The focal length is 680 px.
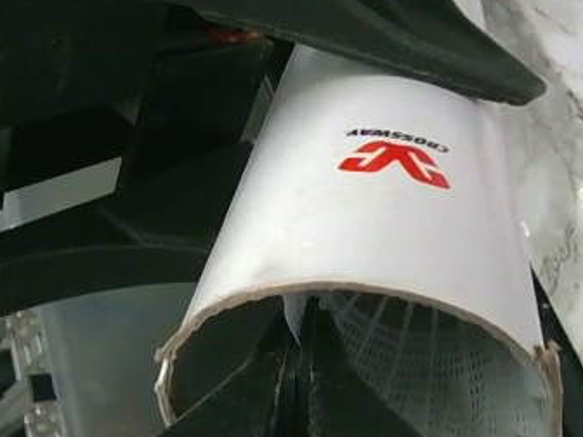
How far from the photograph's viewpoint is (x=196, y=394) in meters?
0.124

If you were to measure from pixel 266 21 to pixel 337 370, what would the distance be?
7.8 cm

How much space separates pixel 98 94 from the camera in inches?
6.66

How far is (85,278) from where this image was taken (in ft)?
0.596

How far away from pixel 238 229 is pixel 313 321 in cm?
2.4

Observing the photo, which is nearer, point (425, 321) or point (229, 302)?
point (229, 302)

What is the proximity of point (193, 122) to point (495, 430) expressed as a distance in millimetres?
128

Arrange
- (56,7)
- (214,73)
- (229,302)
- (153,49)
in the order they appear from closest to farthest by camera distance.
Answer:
(229,302) < (56,7) < (153,49) < (214,73)

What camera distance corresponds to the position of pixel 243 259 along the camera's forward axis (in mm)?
110

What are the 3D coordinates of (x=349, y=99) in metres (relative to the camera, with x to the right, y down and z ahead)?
(0.012, -0.025, 0.144)

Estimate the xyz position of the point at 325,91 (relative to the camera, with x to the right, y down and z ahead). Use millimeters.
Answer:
(8, -28, 151)

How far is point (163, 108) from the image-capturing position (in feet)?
0.634

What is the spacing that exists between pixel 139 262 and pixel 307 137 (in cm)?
7.2

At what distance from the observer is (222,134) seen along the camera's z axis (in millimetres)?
223

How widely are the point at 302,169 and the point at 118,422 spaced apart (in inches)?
23.56

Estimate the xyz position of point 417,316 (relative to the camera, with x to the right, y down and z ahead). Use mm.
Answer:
(28, 22, 149)

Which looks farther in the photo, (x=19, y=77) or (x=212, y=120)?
(x=212, y=120)

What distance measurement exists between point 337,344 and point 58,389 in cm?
70.5

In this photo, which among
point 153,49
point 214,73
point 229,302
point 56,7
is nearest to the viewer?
point 229,302

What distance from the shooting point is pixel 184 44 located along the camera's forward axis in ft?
0.617

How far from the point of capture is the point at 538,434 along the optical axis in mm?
111

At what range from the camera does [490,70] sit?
6.19 inches

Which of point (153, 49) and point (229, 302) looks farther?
point (153, 49)
